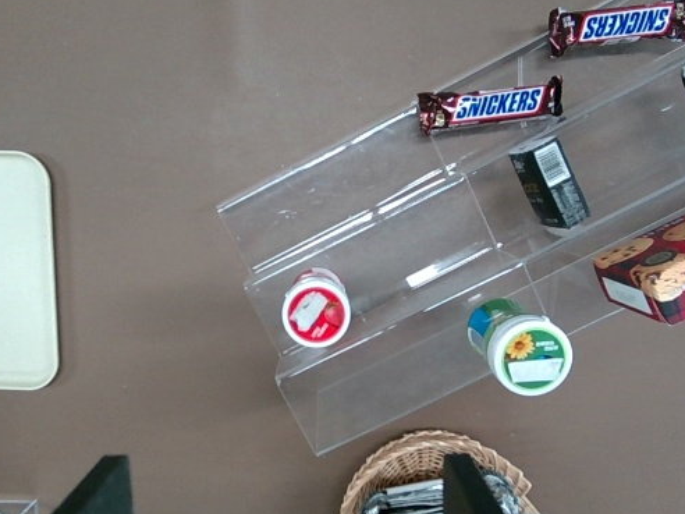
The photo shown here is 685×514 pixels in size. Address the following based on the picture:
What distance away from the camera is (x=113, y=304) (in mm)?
583

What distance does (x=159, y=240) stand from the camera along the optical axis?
573mm

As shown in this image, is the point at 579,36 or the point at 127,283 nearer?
the point at 579,36

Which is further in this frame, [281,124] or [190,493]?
[190,493]

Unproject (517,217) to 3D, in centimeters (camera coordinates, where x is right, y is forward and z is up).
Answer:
(17.9, 57.2, 4.0)

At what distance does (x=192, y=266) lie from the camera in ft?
1.90

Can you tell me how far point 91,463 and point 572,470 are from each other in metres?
0.54

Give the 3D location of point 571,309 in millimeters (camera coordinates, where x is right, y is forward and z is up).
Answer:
(207, 507, -48)

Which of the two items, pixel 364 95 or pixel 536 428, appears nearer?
pixel 364 95

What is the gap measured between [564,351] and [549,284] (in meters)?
0.14

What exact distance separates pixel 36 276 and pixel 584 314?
0.55 metres

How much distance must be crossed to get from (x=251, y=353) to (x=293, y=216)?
15.6 centimetres

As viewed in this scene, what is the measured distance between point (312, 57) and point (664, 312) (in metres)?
0.38

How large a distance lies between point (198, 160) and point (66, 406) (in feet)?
1.01

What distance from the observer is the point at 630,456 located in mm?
616

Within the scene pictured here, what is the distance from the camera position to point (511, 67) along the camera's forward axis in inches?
21.75

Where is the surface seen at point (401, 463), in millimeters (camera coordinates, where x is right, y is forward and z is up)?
(64, 600, -225)

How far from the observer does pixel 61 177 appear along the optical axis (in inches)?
22.27

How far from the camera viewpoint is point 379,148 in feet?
1.83

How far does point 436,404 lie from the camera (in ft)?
1.99

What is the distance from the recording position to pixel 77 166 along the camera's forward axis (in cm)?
56.3
